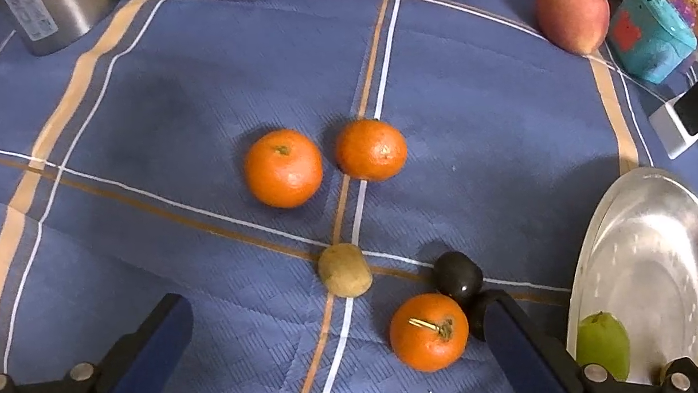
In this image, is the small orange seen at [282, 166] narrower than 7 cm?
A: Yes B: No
A
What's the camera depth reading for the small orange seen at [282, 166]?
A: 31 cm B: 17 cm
B
